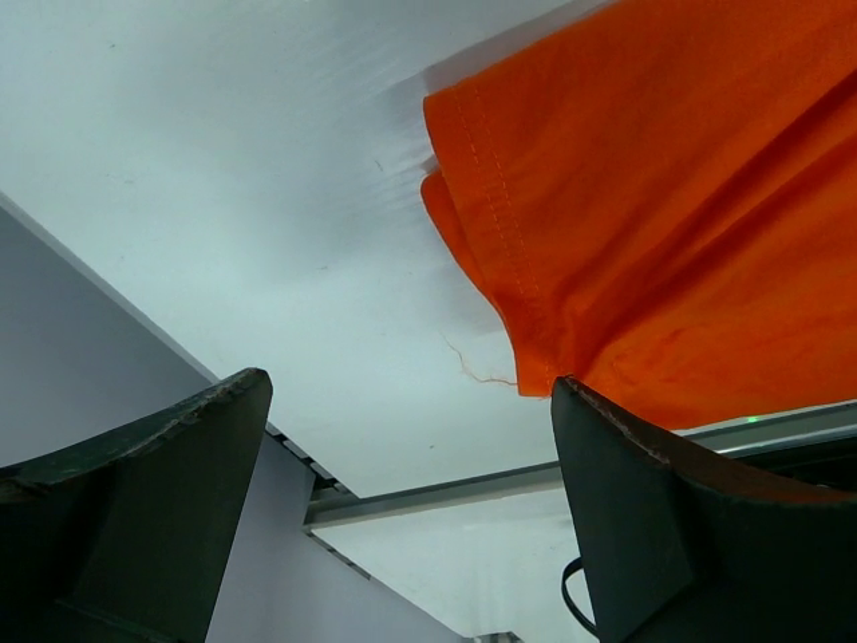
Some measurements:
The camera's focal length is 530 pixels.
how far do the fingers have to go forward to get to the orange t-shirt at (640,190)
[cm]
6.2
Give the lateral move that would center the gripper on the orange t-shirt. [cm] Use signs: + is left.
-7.5
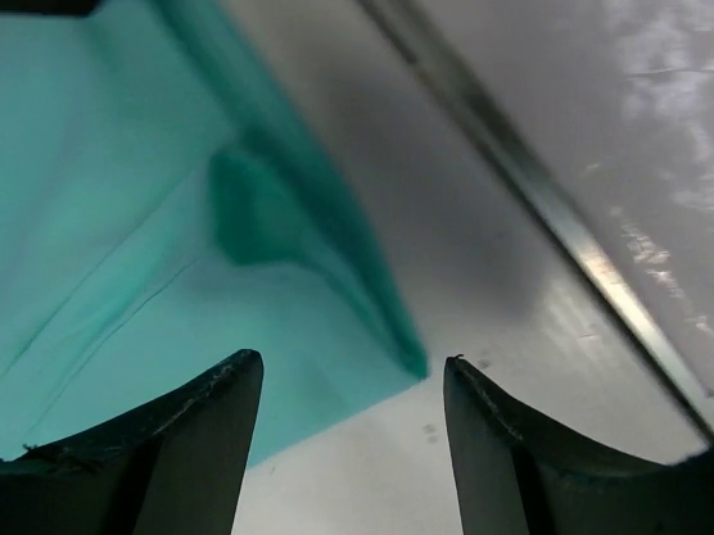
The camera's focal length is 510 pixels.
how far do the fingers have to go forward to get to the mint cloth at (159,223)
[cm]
7.3
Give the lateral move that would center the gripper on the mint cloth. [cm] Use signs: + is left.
+7.9
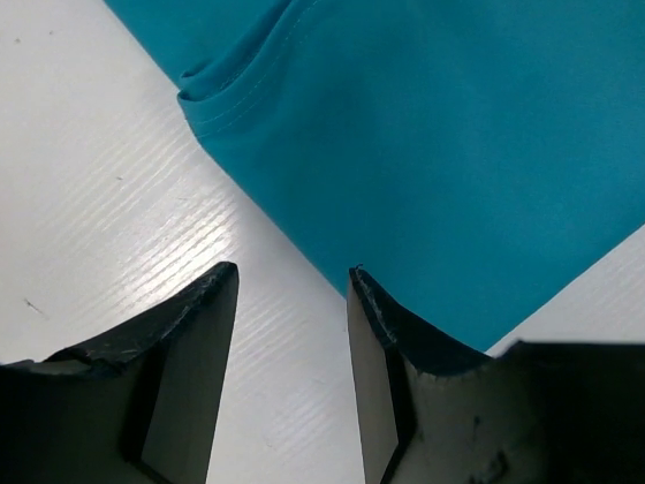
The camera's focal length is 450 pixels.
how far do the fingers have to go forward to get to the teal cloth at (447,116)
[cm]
8.9
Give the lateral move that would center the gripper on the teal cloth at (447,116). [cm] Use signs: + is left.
-7.0
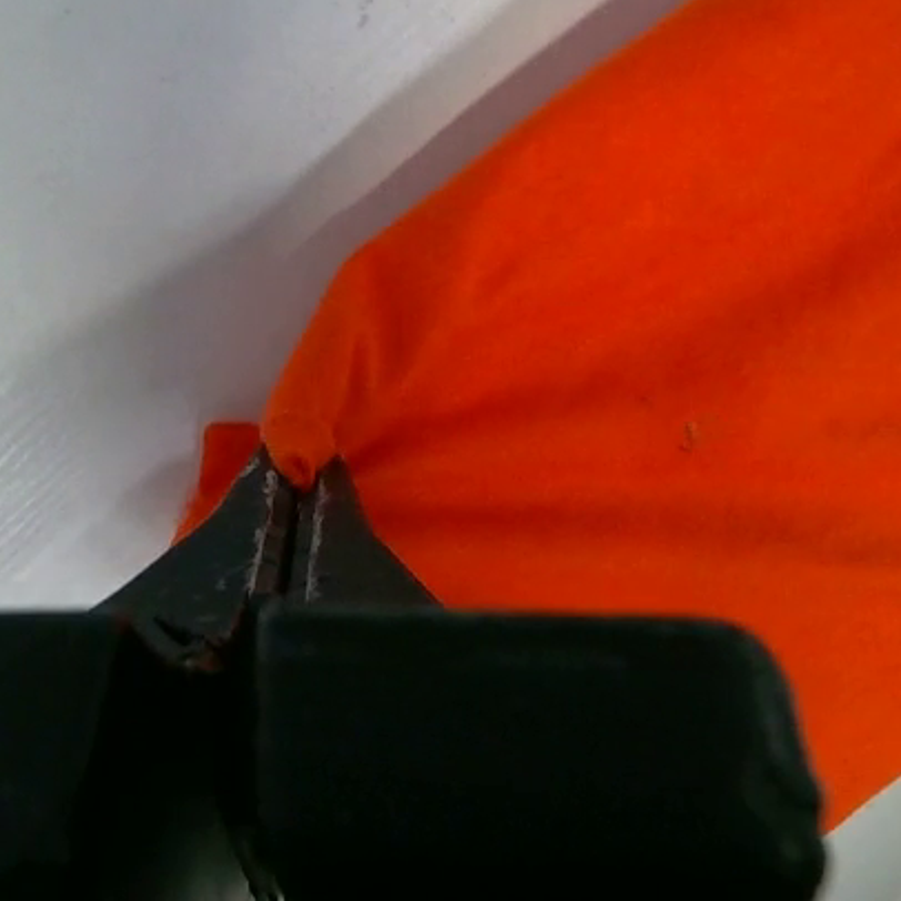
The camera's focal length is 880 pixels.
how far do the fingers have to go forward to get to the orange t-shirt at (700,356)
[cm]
3.2
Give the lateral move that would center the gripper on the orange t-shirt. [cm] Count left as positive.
-7.8
